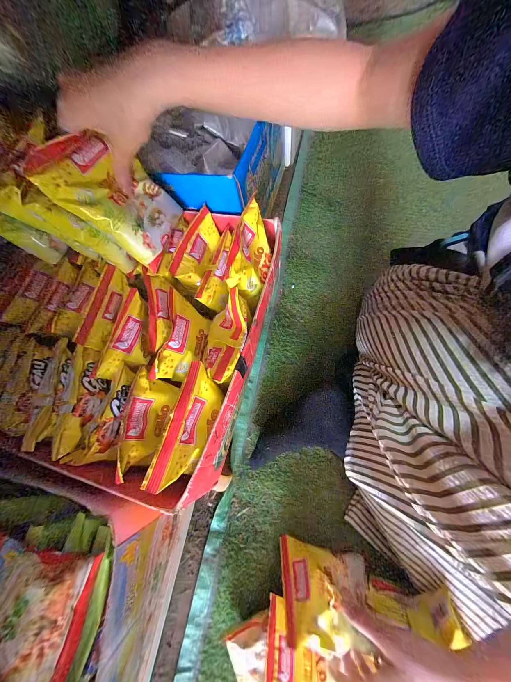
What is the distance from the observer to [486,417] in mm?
147

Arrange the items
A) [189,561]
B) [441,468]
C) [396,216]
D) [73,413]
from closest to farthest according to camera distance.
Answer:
1. [441,468]
2. [73,413]
3. [189,561]
4. [396,216]

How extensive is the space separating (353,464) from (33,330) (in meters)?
0.466

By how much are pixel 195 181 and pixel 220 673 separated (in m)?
0.715

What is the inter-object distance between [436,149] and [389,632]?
19.40 inches

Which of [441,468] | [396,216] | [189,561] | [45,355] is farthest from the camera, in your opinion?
[396,216]

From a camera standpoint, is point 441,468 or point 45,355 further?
point 45,355

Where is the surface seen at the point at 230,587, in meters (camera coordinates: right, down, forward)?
(-0.041, 0.399, 0.382)

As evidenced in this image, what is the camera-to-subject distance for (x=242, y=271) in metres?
0.271

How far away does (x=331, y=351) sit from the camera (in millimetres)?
498

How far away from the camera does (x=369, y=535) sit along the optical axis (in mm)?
388

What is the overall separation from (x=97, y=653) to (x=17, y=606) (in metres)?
0.088

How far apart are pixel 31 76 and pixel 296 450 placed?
0.719m

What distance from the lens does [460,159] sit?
20.7 cm

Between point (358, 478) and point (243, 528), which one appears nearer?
point (358, 478)

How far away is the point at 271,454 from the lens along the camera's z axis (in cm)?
45.1

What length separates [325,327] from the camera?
1.727ft

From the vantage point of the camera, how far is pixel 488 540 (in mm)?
129

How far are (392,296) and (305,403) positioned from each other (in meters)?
0.260

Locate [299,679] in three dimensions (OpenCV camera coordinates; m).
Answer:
(0.057, 0.436, 0.304)

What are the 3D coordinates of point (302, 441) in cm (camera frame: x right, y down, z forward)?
(9.0, 19.2, 45.1)

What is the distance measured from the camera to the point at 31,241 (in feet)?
0.999

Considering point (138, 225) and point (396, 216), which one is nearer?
point (138, 225)
